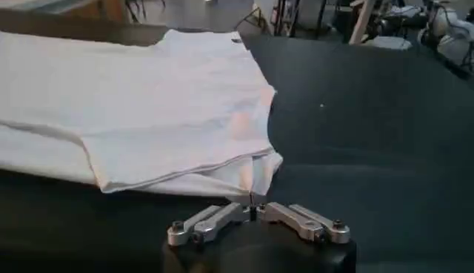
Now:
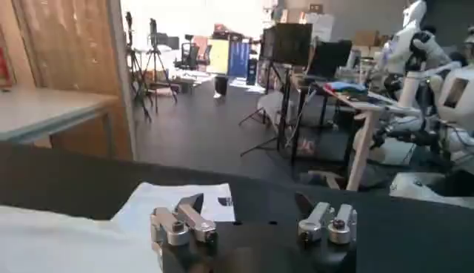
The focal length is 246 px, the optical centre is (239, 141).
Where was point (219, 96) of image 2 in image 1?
[210, 0]
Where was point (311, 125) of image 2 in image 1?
[308, 27]
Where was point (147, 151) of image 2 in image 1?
hidden
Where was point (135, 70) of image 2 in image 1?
out of view
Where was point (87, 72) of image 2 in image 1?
out of view
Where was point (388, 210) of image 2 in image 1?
[359, 52]
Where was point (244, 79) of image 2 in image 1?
out of view
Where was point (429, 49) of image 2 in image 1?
out of view
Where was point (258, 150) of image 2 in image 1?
hidden
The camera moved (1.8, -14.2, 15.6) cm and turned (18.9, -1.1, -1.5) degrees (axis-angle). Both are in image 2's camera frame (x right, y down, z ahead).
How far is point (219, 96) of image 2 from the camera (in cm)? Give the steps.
In image 1: (210, 0)
Lens distortion: small
Corrected for the turn = (210, 0) rotated by (-18.9, 1.1, 1.5) degrees = (220, 93)
Parallax in y = 93 - 96 = -3 px, too small to triangulate
Depth by eye: about 538.5 cm
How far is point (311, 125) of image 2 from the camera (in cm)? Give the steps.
In image 1: (308, 27)
Lens distortion: small
Corrected for the turn = (308, 27) rotated by (-18.9, 1.1, 1.5) degrees = (309, 117)
Parallax in y = 117 - 125 = -8 px, too small to triangulate
Depth by eye: about 370.2 cm
